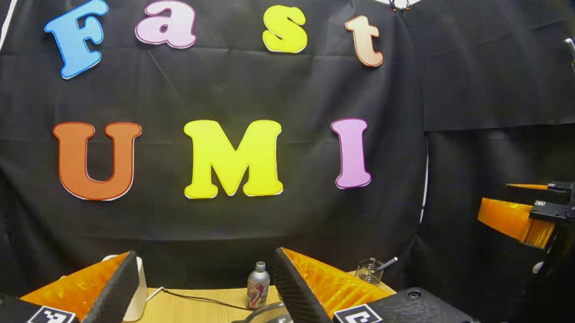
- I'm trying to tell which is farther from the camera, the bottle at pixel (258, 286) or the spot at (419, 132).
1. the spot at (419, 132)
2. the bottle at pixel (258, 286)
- 1
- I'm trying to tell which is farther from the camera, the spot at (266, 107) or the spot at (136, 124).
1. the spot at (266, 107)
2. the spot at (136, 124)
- 1
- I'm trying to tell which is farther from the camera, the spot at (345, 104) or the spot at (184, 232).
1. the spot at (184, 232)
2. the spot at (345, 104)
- 2
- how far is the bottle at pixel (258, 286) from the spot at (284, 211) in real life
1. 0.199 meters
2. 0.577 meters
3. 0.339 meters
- 3
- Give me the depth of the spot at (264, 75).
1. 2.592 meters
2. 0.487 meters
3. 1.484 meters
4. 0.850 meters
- 4
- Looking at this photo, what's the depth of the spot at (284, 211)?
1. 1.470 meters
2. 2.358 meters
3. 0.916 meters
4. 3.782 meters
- 3
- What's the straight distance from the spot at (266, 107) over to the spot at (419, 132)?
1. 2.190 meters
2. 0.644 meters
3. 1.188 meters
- 2
